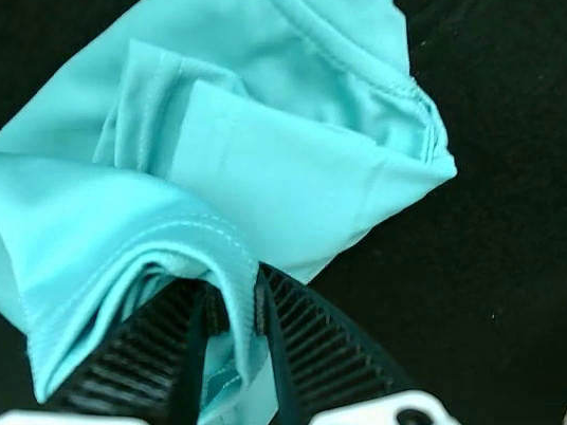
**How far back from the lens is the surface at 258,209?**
Approximately 16.1 centimetres.

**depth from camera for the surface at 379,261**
The surface at 379,261 sits about 19.7 centimetres away.

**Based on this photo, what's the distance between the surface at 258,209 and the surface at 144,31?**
approx 6.8 centimetres

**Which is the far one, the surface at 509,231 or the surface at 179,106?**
The surface at 509,231 is the more distant one.

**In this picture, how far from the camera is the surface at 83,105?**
The surface at 83,105 sits about 16.2 centimetres away.

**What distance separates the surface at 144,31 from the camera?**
Estimated at 15.3 centimetres.

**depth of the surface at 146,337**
The depth is 9.8 centimetres.

